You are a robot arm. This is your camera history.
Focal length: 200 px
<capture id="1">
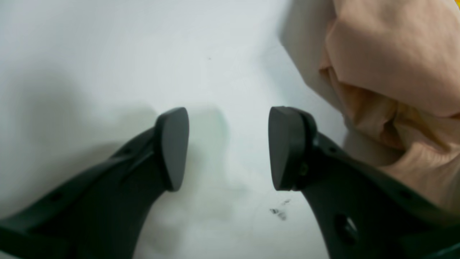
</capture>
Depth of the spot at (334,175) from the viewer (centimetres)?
7.2
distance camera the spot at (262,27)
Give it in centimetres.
17.9
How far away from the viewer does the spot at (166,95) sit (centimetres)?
16.6
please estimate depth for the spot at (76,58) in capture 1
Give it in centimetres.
16.8
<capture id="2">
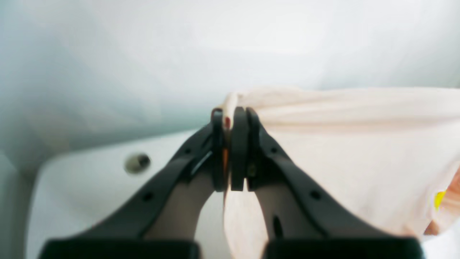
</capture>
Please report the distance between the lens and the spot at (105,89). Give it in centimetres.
46.2
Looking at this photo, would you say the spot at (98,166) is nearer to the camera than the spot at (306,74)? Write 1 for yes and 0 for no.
1
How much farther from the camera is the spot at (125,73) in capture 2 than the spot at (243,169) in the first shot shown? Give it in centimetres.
29.1
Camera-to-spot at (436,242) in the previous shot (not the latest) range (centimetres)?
4.1
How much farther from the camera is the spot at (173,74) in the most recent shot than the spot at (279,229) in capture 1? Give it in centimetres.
33.0
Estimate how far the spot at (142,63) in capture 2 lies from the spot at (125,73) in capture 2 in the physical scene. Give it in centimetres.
4.7
